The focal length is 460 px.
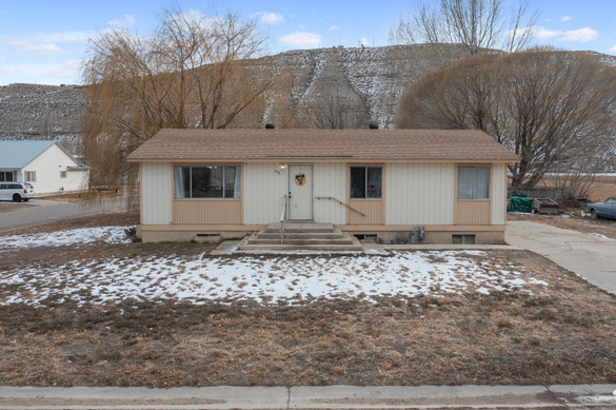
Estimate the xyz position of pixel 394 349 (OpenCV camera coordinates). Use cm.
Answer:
(114, 191, 616)

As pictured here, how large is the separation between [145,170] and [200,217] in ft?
7.17

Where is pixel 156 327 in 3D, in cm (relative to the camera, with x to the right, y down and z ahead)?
(-227, 183, 706)

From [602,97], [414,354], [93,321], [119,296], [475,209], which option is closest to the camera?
[414,354]

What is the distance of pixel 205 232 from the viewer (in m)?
14.5

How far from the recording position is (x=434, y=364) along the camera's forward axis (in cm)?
569

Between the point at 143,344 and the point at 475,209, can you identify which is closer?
the point at 143,344

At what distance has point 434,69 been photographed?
39.1m

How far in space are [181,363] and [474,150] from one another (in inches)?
457

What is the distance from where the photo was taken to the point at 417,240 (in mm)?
14201

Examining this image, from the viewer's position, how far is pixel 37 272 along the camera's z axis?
1069 cm

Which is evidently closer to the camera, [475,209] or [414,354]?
[414,354]

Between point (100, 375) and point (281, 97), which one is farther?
point (281, 97)

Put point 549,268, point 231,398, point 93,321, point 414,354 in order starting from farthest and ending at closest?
point 549,268, point 93,321, point 414,354, point 231,398

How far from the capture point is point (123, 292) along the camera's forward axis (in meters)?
8.94

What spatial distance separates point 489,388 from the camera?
16.7 ft

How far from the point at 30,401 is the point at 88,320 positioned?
2527 mm

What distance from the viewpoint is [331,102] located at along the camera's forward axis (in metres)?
39.0

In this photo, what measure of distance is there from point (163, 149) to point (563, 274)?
1150cm

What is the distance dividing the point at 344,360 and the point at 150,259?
7577 millimetres

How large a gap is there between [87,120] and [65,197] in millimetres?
23736

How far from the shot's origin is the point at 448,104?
31328 mm

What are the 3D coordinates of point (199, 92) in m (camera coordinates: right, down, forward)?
(-4.74, -4.93, 20.35)
